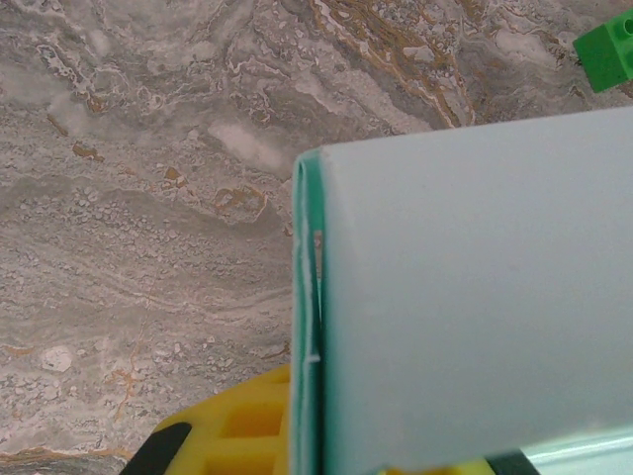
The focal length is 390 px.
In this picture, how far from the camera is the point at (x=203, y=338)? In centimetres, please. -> 16.4 cm
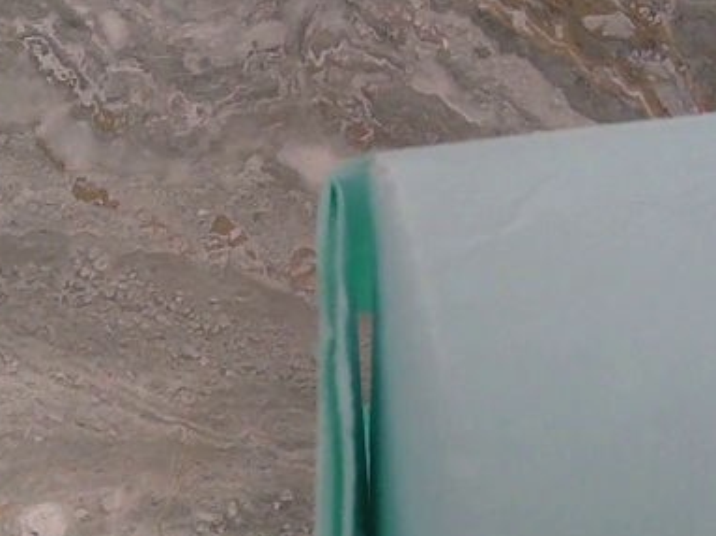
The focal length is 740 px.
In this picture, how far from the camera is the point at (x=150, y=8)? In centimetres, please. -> 20.2 cm
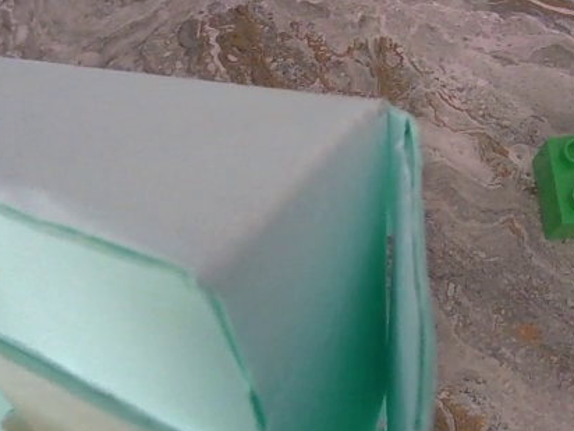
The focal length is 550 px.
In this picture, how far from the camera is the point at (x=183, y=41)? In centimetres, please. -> 25.1 cm
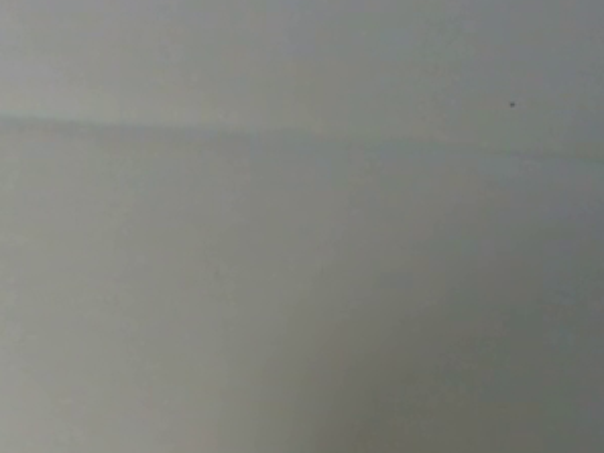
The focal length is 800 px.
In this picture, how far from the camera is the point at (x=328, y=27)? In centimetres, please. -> 9.7 cm
